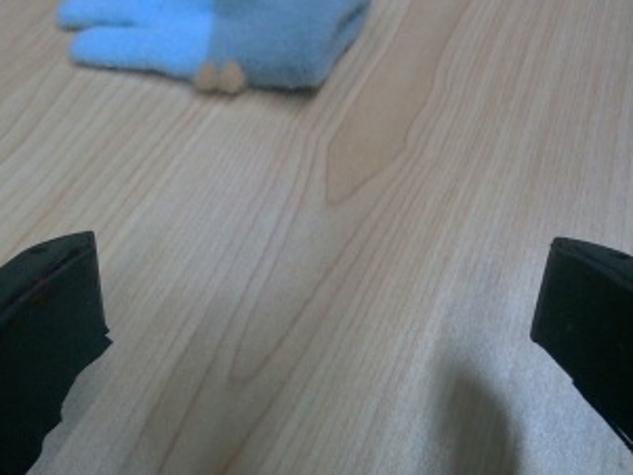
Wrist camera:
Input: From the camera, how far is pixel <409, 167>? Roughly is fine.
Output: That's 15cm.
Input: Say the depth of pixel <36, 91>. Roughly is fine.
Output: About 16cm from the camera.
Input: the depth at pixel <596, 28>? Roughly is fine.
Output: Estimated at 19cm.
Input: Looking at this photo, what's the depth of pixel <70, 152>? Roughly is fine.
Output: Somewhere near 15cm.
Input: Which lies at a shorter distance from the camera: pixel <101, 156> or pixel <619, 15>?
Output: The closer one is pixel <101, 156>.
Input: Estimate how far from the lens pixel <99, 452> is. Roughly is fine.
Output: I'd say 10cm.
